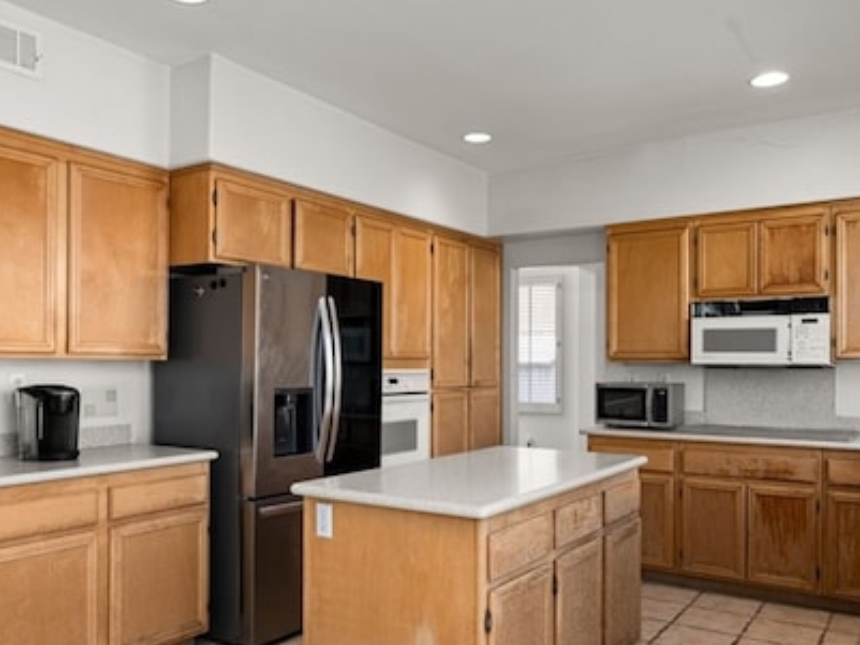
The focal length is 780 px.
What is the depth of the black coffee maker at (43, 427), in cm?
315.6
